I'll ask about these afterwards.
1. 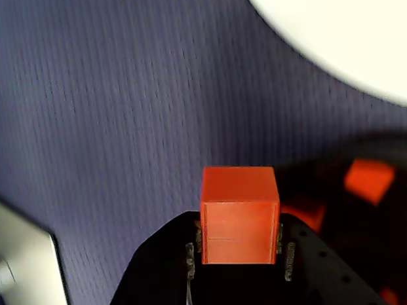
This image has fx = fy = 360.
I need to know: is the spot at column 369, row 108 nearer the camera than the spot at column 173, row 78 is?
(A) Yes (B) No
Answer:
A
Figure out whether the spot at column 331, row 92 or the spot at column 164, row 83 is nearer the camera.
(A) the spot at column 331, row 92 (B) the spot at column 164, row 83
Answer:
A
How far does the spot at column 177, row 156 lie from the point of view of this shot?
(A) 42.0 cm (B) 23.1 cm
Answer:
B
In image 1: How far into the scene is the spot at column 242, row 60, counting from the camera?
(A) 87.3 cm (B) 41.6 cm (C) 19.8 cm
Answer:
C
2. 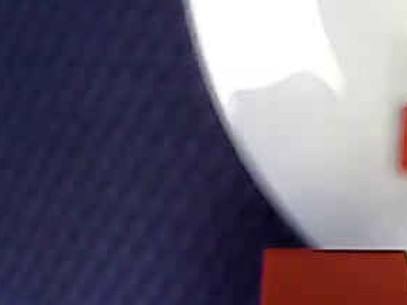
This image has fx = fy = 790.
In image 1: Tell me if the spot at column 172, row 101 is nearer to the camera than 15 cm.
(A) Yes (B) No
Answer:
B
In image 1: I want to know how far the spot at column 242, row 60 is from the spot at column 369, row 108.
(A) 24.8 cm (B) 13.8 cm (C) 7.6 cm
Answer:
C
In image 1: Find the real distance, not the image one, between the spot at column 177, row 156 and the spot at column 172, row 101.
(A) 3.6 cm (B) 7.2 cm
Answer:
A
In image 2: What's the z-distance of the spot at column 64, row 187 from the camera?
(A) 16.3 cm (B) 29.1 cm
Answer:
B
